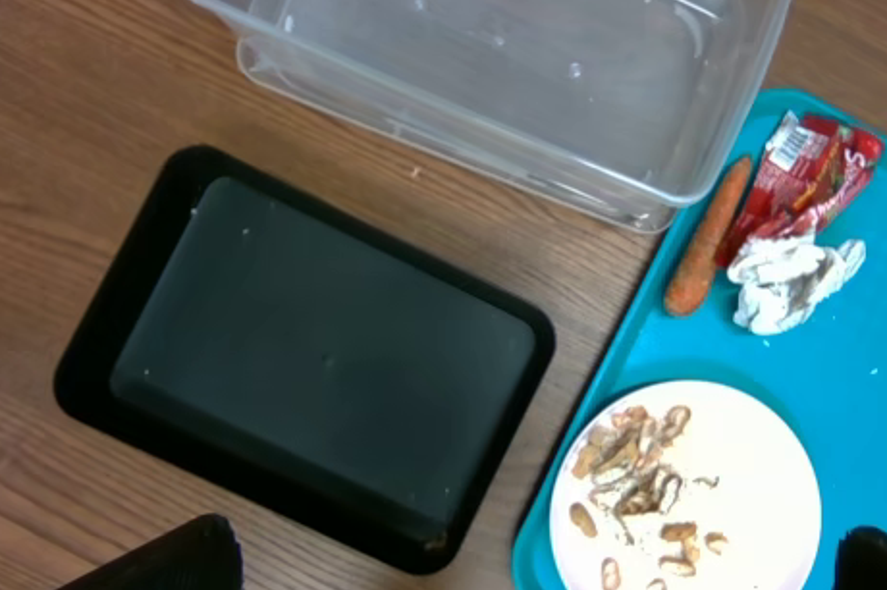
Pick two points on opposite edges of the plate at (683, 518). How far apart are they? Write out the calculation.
Physical span: about 18.5 cm
Edge pixels: (550, 518), (820, 518)
Span in the image = 820 - 550 = 270 px
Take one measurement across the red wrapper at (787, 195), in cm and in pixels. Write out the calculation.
Physical span: about 5.8 cm
Edge pixels: (756, 181), (833, 217)
Span in the image = sqrt((833 - 756)^2 + (217 - 181)^2) = 85 px
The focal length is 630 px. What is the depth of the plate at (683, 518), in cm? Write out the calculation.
Depth = focal length * physical span / span in the image = 630 * 18.5 / 270 = 43.2 cm
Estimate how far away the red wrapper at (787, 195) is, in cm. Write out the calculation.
Depth = focal length * physical span / span in the image = 630 * 5.8 / 85 = 43.0 cm
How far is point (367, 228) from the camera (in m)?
0.425
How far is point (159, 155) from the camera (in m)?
0.420
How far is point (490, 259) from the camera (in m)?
0.437
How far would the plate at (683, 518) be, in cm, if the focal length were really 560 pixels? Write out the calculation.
Depth = focal length * physical span / span in the image = 560 * 18.5 / 270 = 38.4 cm
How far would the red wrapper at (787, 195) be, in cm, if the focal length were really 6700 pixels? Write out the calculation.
Depth = focal length * physical span / span in the image = 6700 * 5.8 / 85 = 457.2 cm
